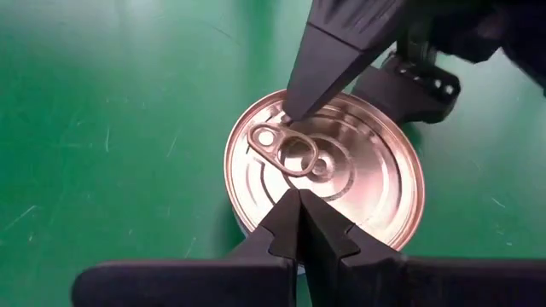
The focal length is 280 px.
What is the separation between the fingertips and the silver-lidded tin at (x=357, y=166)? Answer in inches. About 1.2 inches
